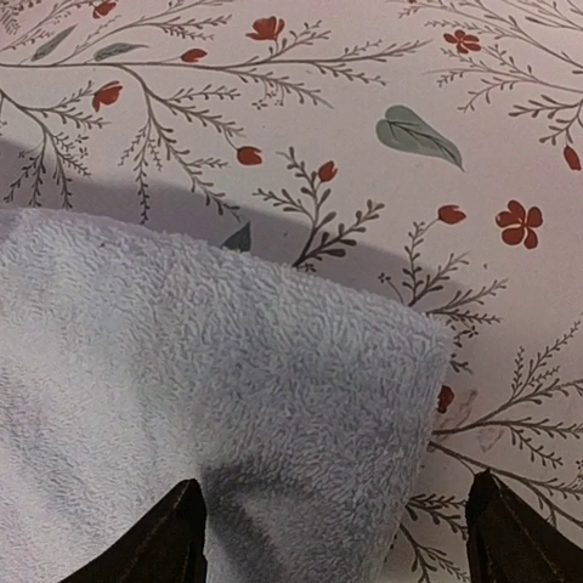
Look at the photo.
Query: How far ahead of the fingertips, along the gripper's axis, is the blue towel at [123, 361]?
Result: 2 centimetres
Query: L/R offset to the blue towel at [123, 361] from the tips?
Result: left 6 centimetres
